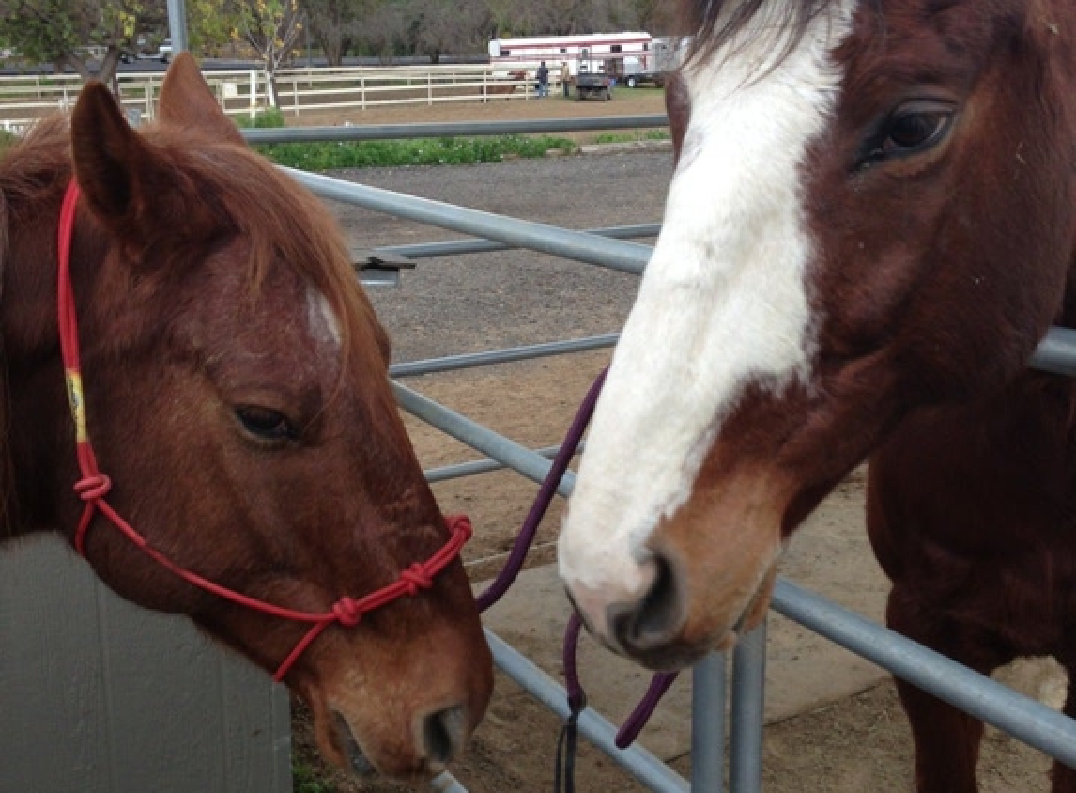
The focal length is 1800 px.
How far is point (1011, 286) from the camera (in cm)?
136.4
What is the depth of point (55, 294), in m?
1.54
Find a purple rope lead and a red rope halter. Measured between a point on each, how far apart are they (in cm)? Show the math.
Purple rope lead: at (573, 622), depth: about 151.0 cm
Red rope halter: at (104, 483), depth: about 154.6 cm
Offset in the image plane: about 41.8 cm
Depth offset = 154.6 - 151.0 = 3.6 cm
Straight-line distance = sqrt(offset in the image plane^2 + depth offset^2) = sqrt(41.8^2 + 3.6^2) = 42.0 cm
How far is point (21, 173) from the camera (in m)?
1.60
